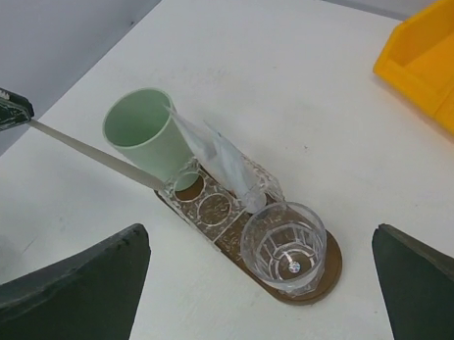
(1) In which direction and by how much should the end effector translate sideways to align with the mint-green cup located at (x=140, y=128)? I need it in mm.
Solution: Just about 161 mm left.
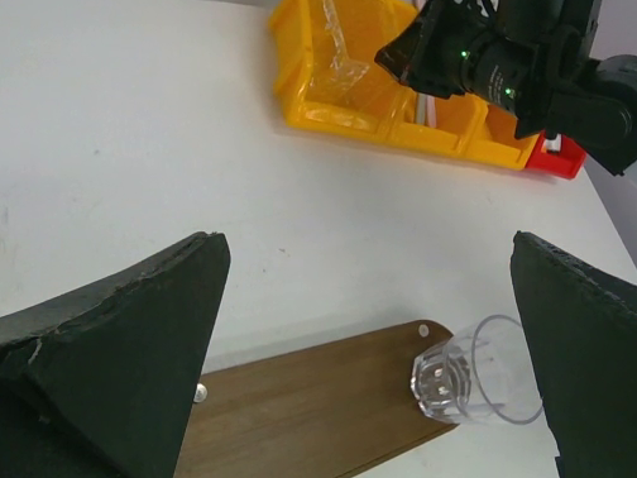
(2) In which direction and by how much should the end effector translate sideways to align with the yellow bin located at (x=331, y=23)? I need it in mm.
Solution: Just about 42 mm left.
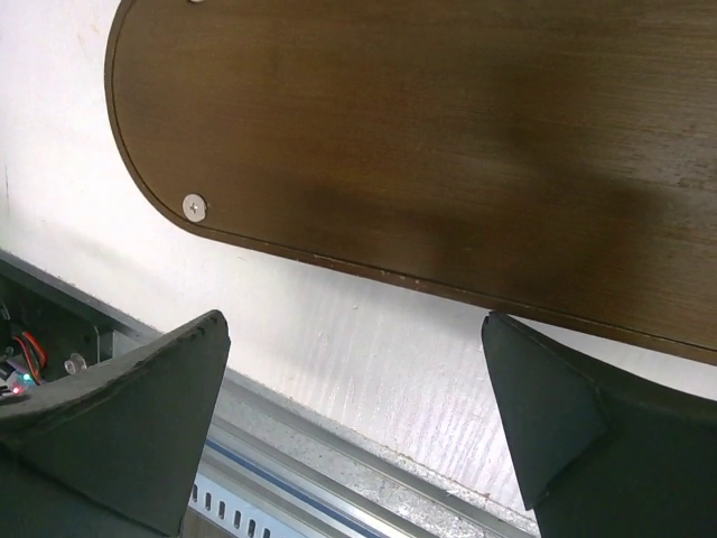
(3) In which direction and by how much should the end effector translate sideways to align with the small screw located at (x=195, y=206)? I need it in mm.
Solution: Just about 73 mm left.
